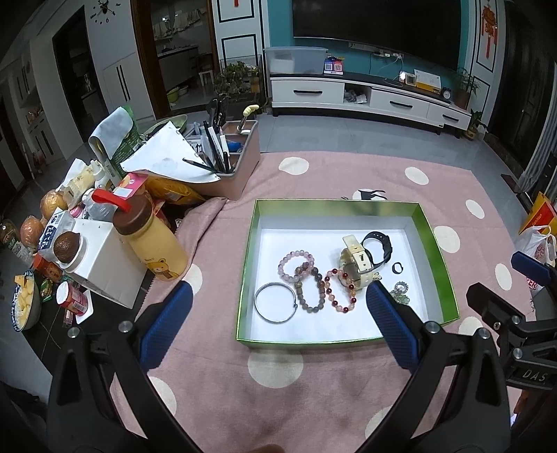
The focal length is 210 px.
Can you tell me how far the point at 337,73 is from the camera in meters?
1.439

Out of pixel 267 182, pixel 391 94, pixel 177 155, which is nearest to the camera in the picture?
pixel 177 155

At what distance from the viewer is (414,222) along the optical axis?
1.058 feet

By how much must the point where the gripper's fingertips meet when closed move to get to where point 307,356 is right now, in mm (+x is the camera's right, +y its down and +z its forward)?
(39, 144, 110)

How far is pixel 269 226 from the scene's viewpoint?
1.221 ft

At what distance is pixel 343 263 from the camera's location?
312 mm

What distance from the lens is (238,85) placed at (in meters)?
1.596

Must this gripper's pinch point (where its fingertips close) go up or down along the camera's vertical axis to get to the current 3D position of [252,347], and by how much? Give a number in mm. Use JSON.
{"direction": "down", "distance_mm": 136}

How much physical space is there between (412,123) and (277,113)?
1294 millimetres

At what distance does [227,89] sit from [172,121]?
4.797ft

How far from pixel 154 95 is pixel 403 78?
267.5 cm

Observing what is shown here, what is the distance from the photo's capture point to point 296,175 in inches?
18.88

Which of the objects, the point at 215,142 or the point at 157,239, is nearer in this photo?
the point at 157,239

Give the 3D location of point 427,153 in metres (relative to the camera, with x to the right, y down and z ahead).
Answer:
(1.217, -0.551, 1.373)

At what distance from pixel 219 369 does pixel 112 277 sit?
0.680ft

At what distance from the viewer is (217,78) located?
1517 mm

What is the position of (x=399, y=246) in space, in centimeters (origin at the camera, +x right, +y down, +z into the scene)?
(21.7, 4.5, 34.0)

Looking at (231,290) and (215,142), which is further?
(215,142)

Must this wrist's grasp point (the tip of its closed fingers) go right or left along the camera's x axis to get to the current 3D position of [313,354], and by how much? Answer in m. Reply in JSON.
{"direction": "right", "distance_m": 0.046}

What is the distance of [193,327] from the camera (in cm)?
27.0

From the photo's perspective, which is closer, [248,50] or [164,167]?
[164,167]

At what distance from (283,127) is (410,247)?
1.512 m

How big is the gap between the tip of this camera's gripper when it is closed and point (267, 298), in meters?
0.183

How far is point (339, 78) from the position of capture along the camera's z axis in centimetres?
140.9

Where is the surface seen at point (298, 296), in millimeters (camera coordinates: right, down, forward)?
(28, 108, 295)

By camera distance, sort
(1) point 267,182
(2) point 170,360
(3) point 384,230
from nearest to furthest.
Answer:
(2) point 170,360 < (3) point 384,230 < (1) point 267,182

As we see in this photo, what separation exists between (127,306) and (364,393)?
384 millimetres
